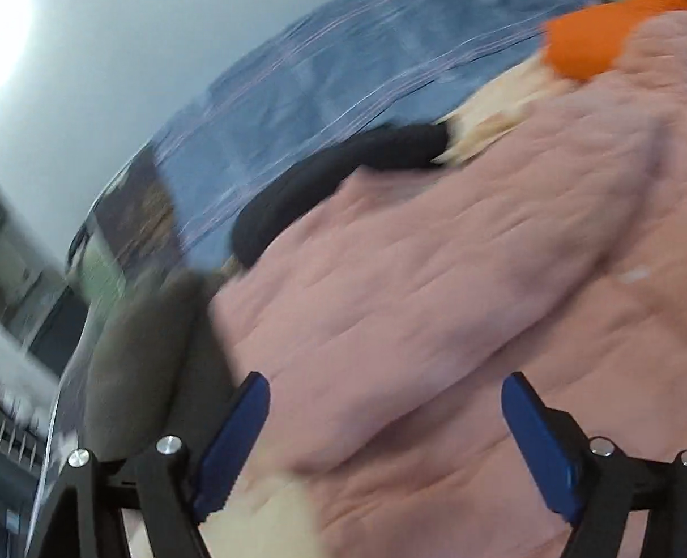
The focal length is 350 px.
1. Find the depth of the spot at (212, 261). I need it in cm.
90.9 centimeters
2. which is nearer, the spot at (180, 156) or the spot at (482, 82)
The spot at (482, 82)
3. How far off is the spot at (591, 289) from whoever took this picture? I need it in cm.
15.5 centimeters
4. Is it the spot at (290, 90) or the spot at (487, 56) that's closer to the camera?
The spot at (487, 56)
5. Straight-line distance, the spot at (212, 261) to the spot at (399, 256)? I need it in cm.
81.2 centimeters
